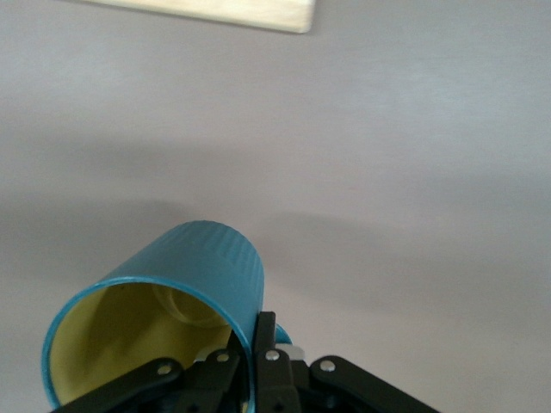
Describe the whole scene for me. A blue cup with a yellow inside is tilted at the black gripper fingers, near the bottom of the view. Behind it is a plain grey surface with soft shadows. The corner of a pale cream object pokes in at the top.
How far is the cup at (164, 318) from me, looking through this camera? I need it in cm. ~20.6 centimeters
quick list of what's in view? blue cup, black gripper, pale object at top edge, grey surface
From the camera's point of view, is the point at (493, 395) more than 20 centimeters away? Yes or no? Yes
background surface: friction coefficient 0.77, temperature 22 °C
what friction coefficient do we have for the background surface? The background surface's friction coefficient is 0.77.
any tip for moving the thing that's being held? keep a firm grip and move it slowly
